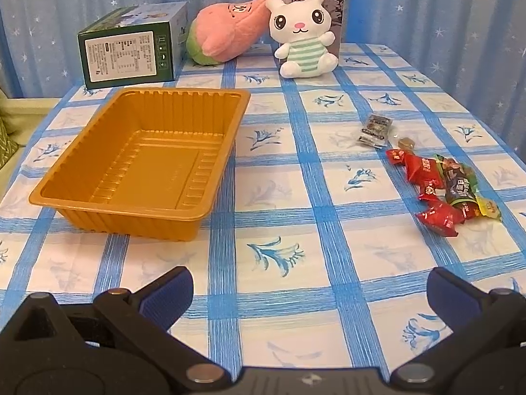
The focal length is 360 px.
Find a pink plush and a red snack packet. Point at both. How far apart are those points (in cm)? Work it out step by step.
Pink plush: pixel (222, 31), depth ~ 68.8 cm
Red snack packet: pixel (441, 218), depth ~ 37.4 cm
Difference across the image ~ 48.3 cm
Depth difference = 68.8 - 37.4 = 31.4 cm
Total distance = sqrt(difference across the image**2 + depth difference**2) = sqrt(48.3**2 + 31.4**2) = 57.6 cm
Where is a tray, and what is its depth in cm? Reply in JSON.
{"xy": [142, 170], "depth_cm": 45.1}
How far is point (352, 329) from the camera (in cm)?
29.9
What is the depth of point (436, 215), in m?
0.377
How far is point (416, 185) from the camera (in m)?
0.467
